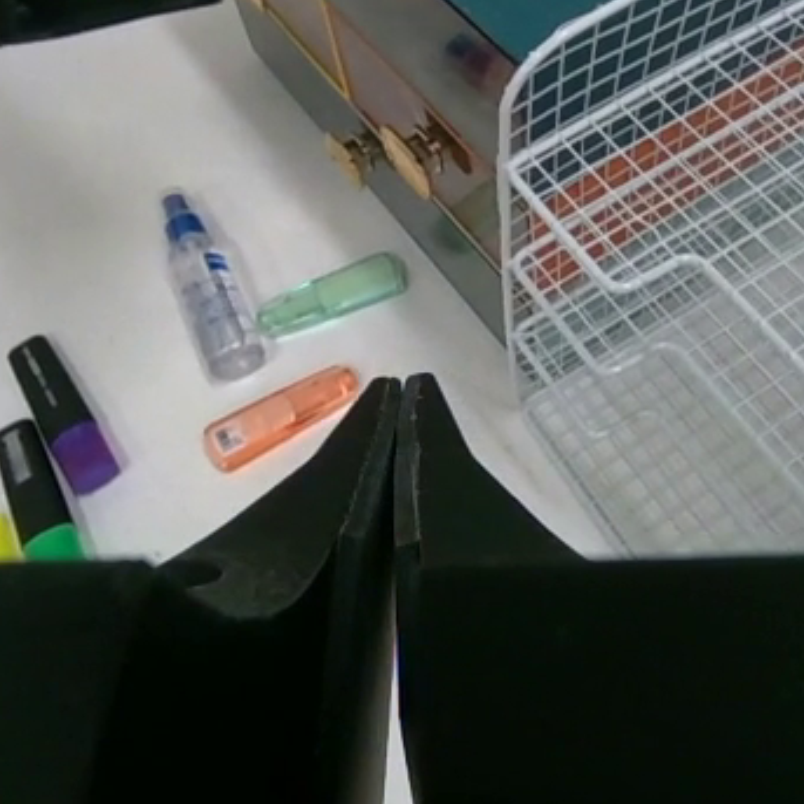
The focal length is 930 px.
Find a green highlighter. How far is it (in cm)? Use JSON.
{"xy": [373, 280], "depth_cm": 52.2}
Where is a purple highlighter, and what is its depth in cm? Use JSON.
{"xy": [83, 455], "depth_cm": 47.8}
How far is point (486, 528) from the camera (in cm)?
8.5
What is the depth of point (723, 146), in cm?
38.0
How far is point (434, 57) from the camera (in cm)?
36.0
